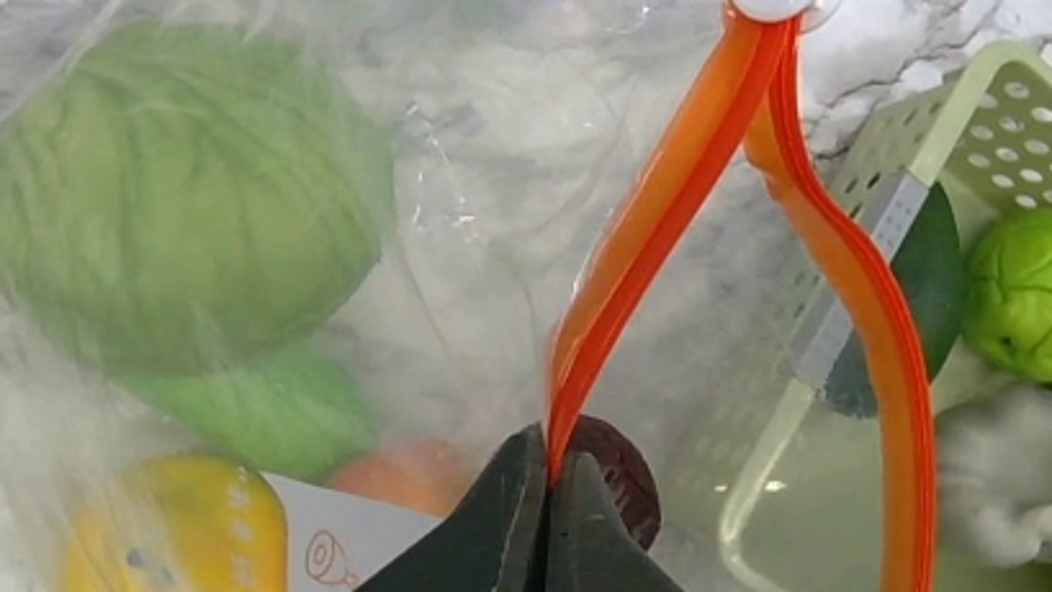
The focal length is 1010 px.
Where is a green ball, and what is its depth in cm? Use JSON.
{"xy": [1050, 294], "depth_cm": 38.7}
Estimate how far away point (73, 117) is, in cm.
29.5
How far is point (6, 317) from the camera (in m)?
0.319
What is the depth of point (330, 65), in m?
0.335
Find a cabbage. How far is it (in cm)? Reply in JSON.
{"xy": [183, 194], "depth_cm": 29.5}
